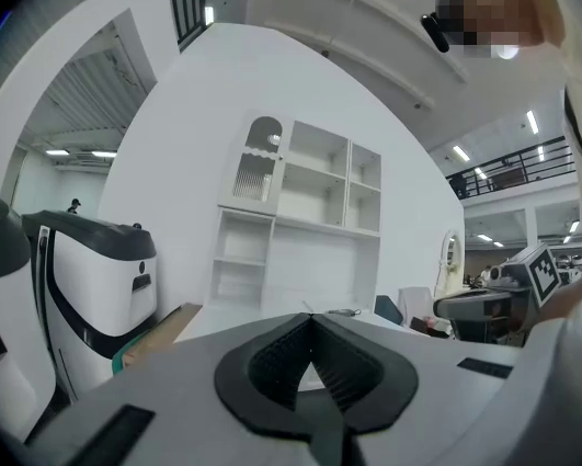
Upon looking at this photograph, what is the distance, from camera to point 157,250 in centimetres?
91.2

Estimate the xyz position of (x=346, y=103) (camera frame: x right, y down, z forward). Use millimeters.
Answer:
(528, -1298, 1325)

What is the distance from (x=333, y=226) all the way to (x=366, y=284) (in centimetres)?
51.1

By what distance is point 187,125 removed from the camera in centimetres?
99.3

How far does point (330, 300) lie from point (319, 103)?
1.673 m

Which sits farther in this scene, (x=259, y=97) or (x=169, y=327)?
(x=259, y=97)

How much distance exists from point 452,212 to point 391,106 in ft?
12.511

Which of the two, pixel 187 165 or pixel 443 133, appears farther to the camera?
pixel 443 133

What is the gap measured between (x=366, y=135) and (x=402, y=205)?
2.518 ft

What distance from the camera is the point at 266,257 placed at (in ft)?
2.754

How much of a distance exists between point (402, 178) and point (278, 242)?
54.60 inches

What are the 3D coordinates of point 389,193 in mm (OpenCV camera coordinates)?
(895, -363, 1322)

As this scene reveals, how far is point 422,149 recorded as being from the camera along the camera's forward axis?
5.204ft

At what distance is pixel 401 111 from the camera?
347.8cm

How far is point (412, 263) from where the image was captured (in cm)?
134.6

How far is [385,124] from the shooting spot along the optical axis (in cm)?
143.8

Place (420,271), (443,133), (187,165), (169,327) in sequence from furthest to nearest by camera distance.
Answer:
1. (443,133)
2. (420,271)
3. (187,165)
4. (169,327)

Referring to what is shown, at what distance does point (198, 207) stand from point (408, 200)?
1799mm

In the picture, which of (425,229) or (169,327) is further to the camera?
(425,229)

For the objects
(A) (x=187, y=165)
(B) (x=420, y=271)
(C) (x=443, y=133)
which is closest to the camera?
(A) (x=187, y=165)

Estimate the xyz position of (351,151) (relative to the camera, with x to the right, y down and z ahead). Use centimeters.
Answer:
(39.8, -55.1, 99.5)

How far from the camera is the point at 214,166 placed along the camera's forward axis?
1.019 metres

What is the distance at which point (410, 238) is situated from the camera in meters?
1.353
